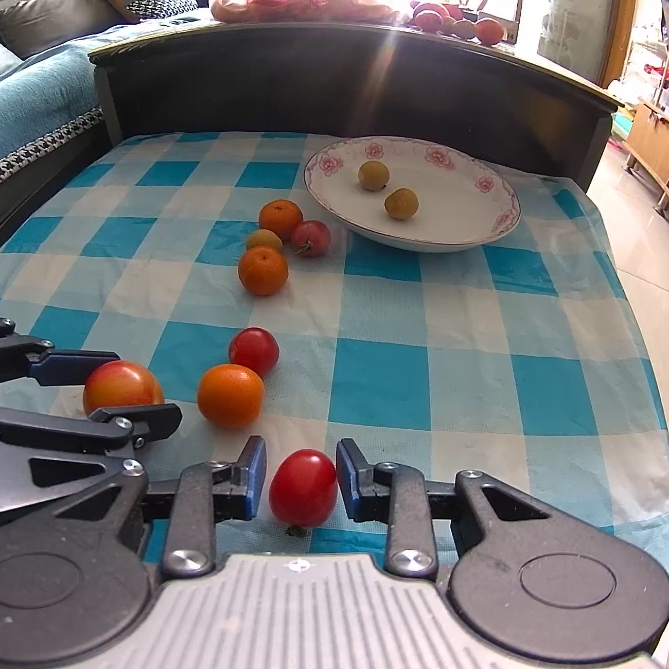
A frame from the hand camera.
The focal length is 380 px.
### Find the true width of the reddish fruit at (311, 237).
2.8 centimeters.

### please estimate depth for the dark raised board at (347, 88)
32.8 centimeters.

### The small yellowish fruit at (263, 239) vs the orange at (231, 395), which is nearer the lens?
The orange.

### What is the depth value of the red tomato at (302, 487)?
13.0 centimeters.

